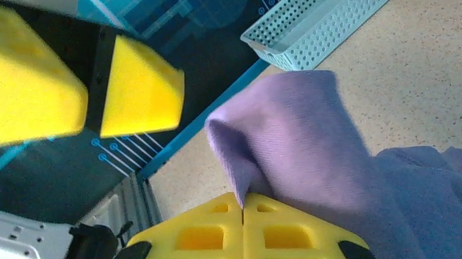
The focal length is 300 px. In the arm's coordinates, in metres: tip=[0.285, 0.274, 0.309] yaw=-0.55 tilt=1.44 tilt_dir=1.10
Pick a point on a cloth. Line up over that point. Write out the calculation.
Cloth: pixel (286, 141)
Spot straight below the gripper: (243, 208)
Offset right in the picture ~ 0.019 m
Offset up in the picture ~ 0.017 m
Picture right, in the arm's axes = (cos(yaw), sin(yaw)) = (cos(-0.55), sin(-0.55)) = (0.853, -0.523)
Picture up, in the arm's axes = (-sin(yaw), cos(yaw)) = (0.523, 0.853)
Move = offset right * picture right + offset up * picture up = 0.019 * (0.853, -0.523) + 0.017 * (0.523, 0.853) = (0.025, 0.005) m
Target = tip + move = (0.285, 0.274) + (0.025, 0.005) = (0.310, 0.279) m
Distance to move = sqrt(0.025**2 + 0.005**2) = 0.025 m
Lined up before the move (within 0.02 m)? 0.025 >= 0.02, so no
